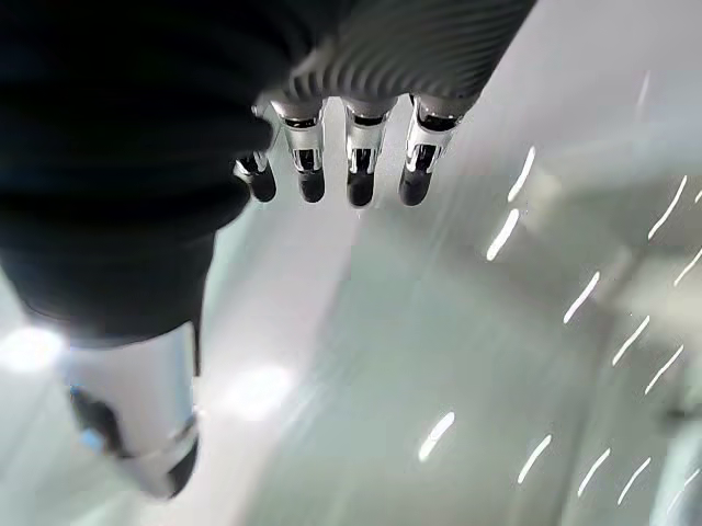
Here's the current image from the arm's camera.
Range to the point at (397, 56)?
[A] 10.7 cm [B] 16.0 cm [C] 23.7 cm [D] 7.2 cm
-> [D]
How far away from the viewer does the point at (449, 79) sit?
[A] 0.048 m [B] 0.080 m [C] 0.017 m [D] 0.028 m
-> [B]
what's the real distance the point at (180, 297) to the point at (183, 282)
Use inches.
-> 0.1 in
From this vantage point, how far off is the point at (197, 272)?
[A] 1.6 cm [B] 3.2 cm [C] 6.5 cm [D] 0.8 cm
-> [C]
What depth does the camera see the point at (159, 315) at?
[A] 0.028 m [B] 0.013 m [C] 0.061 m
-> [C]
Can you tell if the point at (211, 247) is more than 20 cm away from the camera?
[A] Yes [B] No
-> [B]
